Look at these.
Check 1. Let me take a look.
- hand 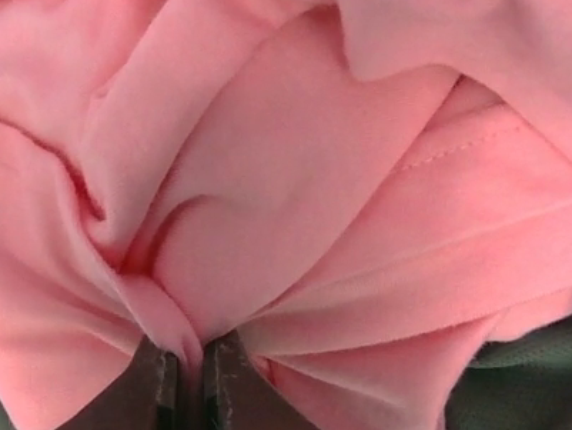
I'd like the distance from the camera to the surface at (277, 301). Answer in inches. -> 5.0
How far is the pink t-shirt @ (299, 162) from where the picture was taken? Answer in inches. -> 4.9
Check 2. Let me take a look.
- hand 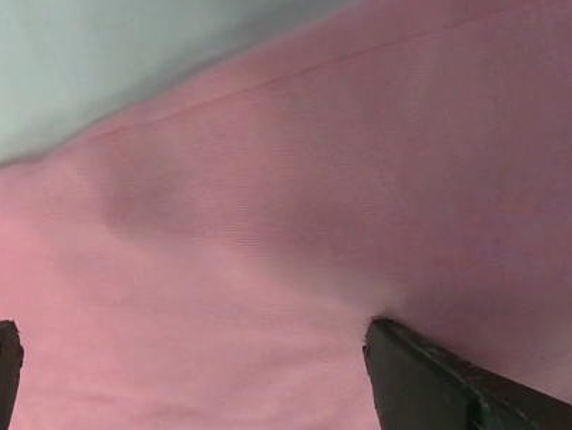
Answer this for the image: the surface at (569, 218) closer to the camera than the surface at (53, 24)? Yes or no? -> Yes.
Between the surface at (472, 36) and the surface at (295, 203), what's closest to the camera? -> surface at (472, 36)
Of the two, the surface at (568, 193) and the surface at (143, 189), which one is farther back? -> surface at (143, 189)
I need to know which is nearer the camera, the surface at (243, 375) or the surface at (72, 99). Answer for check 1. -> surface at (243, 375)
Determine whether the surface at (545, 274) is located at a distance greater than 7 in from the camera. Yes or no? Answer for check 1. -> No.
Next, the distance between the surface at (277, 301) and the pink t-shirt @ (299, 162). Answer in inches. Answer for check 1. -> 1.1
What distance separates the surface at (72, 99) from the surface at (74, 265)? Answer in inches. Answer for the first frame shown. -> 1.5
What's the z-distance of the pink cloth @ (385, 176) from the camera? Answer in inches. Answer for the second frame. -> 5.2
